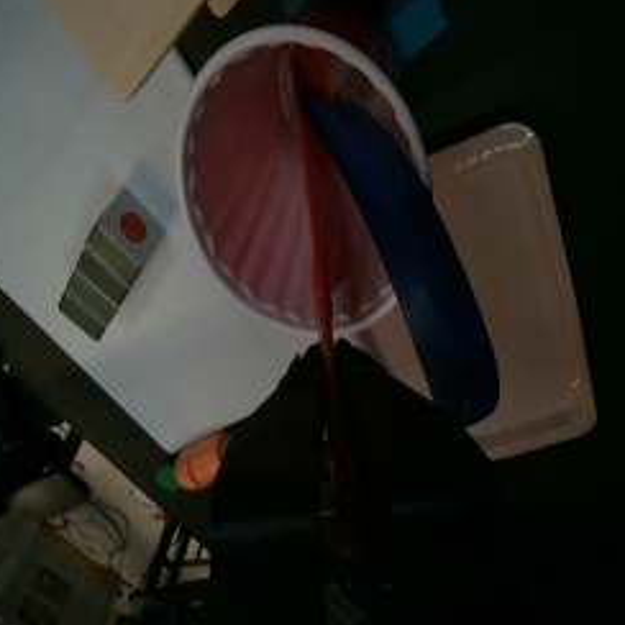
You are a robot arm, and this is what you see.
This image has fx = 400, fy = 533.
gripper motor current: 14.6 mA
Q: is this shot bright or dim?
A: pretty dim
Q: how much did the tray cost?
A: can't tell from a photo
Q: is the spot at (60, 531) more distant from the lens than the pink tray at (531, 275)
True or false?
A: True
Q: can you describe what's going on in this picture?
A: a dark gripper is holding something thin and red over a round, ridged container with a pale rim. a curved dark blue object sticks out of the container, and a pinkish tray sits to the right. on the left there's a white surface with a small grey-green block marked with a red dot, and some cables and clutter show in the bottom left corner.
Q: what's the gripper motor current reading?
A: 14.6 mA
